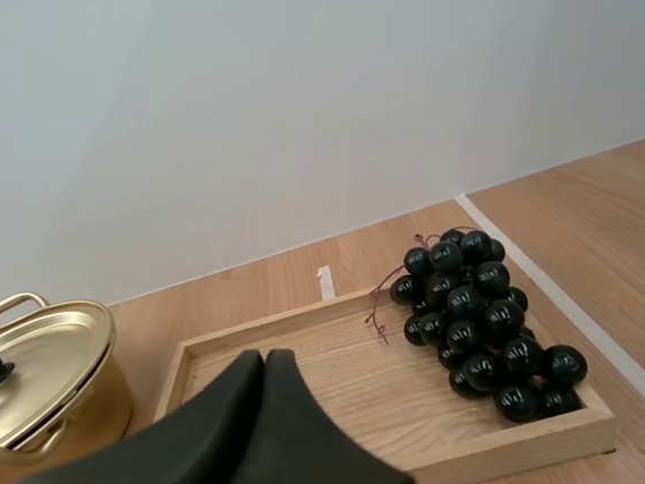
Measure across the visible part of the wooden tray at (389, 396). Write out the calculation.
Actual size ≈ 28.4 cm
Edge pixels: (202, 336), (612, 449)
Size in pixels = √((612 - 202)² + (449 - 336)²) = 425 px
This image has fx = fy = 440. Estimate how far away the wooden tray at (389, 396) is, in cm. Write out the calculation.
Distance from the camera = focal length · actual size / size in pixels = 440 · 28.4 / 425 = 29.4 cm
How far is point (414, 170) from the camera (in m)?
0.469
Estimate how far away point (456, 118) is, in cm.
44.6
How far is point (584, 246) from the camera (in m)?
0.352
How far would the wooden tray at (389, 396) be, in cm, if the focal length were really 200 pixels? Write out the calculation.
Distance from the camera = focal length · actual size / size in pixels = 200 · 28.4 / 425 = 13.4 cm
